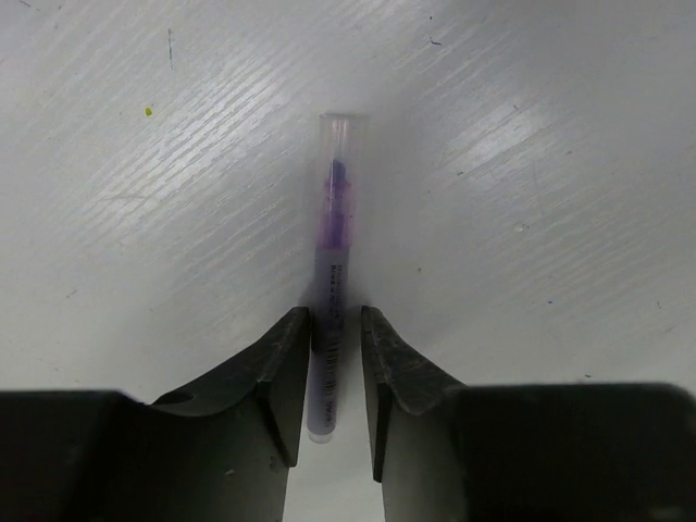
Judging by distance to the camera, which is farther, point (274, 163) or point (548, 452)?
point (274, 163)

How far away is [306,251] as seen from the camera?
140 mm

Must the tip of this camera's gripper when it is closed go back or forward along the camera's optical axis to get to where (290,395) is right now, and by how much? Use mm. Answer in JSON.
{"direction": "back", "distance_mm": 38}

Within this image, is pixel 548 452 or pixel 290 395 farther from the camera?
pixel 290 395

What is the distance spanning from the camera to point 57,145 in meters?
0.125

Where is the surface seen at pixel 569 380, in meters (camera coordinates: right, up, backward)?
(0.084, -0.044, -0.163)

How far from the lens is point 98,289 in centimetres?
14.4

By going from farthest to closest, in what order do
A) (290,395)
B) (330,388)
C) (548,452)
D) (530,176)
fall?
1. (330,388)
2. (530,176)
3. (290,395)
4. (548,452)

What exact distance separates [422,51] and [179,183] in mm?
81

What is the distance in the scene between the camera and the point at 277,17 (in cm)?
11.3

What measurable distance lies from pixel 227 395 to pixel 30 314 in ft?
0.383

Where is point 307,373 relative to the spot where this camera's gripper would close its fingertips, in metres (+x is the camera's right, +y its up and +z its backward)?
(-0.010, -0.023, -0.008)

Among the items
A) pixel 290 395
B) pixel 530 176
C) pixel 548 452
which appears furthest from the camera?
pixel 530 176

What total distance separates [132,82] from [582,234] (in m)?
0.145

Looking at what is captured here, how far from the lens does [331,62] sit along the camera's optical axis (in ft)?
0.385

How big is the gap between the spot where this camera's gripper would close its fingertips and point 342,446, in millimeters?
63

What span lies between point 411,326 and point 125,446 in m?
0.121

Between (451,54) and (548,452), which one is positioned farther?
(451,54)

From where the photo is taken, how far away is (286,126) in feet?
0.407

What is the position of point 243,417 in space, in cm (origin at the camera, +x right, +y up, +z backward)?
(-1.7, -2.3, -6.6)

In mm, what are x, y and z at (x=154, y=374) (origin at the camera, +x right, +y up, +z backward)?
(-73, -40, -158)

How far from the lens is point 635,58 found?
11.9cm

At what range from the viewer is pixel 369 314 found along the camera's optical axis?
0.131 metres

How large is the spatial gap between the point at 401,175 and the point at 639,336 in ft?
0.358

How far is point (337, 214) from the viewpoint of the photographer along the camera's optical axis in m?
0.134

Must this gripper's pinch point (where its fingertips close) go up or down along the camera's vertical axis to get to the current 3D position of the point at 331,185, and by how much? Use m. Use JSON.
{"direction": "up", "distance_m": 0.041}

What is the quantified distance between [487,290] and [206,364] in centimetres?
10.5
